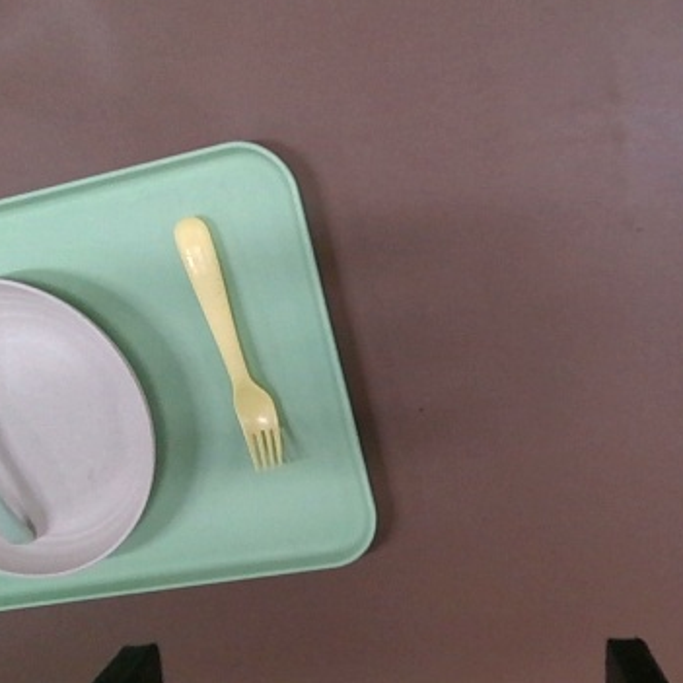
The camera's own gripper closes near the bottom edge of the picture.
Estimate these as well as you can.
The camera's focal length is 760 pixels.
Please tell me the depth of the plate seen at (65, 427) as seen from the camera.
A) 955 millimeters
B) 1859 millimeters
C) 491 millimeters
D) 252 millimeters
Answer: C)
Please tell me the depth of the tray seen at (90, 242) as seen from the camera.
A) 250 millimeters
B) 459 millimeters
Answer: B)
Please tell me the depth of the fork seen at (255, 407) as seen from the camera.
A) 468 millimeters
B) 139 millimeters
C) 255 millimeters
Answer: A)
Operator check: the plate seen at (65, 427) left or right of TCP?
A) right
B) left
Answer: B)
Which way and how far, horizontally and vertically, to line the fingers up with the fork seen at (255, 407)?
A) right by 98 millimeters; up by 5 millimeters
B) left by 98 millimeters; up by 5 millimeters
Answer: B)
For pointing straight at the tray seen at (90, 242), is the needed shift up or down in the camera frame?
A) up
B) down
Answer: A)
